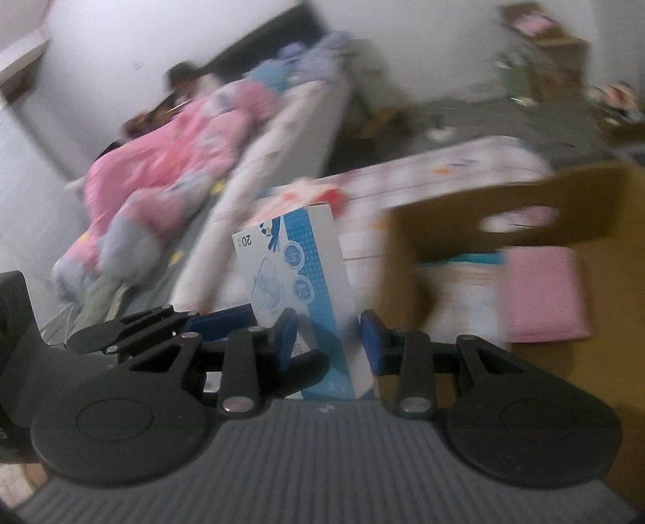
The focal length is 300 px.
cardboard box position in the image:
(512, 202)
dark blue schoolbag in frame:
no
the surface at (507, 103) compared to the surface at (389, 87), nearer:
the surface at (507, 103)
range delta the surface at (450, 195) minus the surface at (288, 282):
5.6 inches
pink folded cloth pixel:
(544, 294)
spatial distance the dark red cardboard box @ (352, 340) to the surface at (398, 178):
not found
